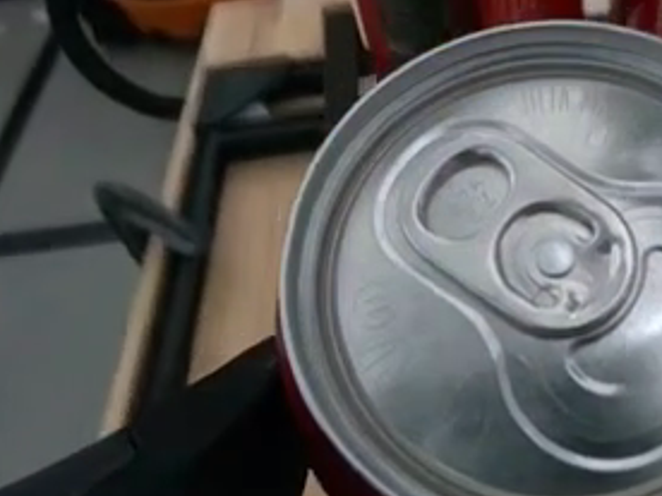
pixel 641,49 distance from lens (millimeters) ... 81
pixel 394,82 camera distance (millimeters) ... 87
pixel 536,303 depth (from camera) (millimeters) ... 78
